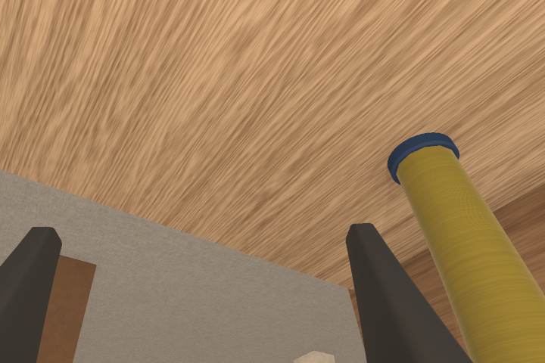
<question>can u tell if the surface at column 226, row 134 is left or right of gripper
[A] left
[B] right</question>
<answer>B</answer>
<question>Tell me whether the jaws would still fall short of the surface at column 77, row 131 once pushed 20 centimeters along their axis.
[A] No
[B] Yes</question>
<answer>B</answer>
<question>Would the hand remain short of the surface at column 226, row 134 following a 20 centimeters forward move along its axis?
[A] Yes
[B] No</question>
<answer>A</answer>
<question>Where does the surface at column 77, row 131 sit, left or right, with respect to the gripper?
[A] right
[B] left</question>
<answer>B</answer>
